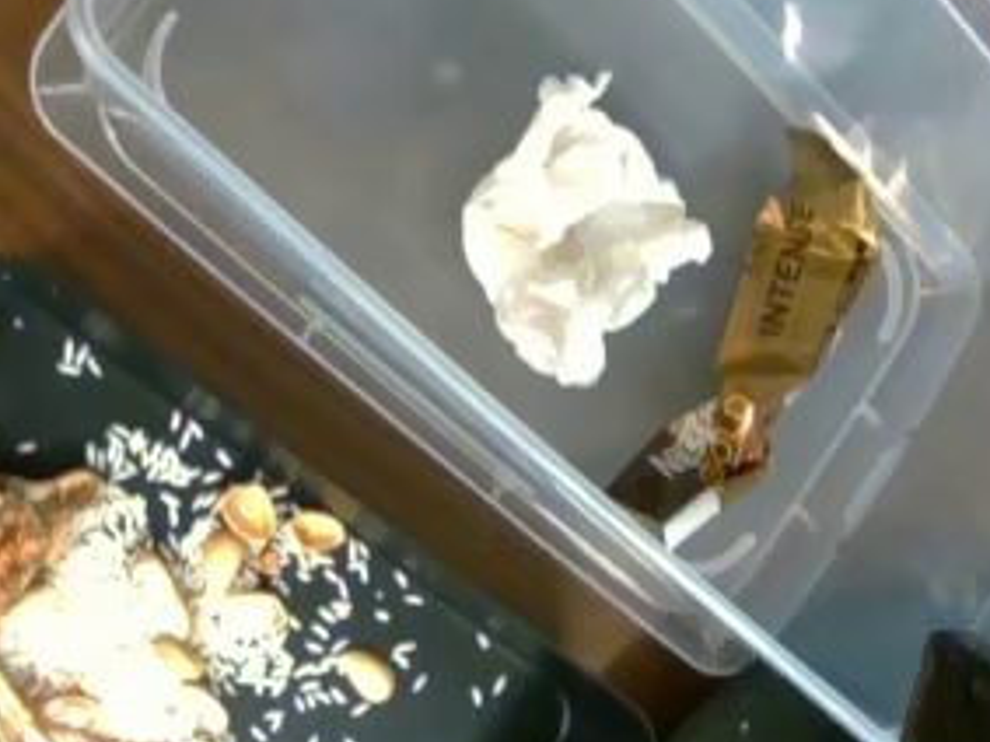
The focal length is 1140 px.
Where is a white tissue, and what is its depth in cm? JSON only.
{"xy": [582, 236], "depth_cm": 34.7}
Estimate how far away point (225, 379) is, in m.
0.352
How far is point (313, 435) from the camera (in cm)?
36.1
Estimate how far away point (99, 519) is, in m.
0.336
